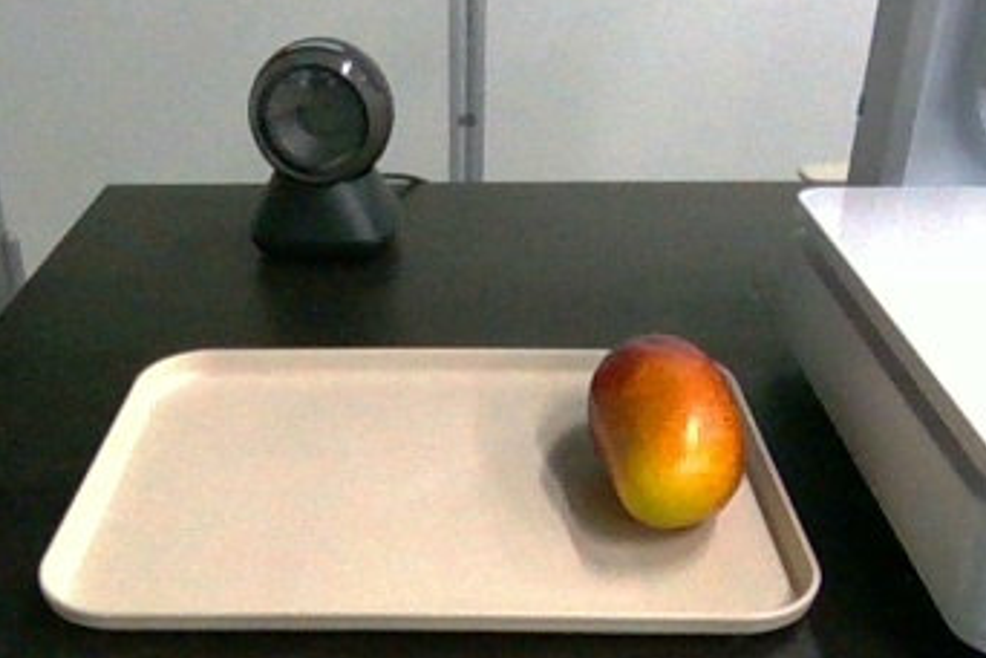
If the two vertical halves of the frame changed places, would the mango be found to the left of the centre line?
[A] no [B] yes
[B]
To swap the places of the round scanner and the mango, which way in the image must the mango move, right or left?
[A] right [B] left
[B]
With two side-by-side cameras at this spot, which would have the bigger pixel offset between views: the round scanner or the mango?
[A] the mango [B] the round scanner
[A]
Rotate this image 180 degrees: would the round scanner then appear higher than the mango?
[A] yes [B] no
[B]
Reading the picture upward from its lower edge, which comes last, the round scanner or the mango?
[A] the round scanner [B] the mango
[A]
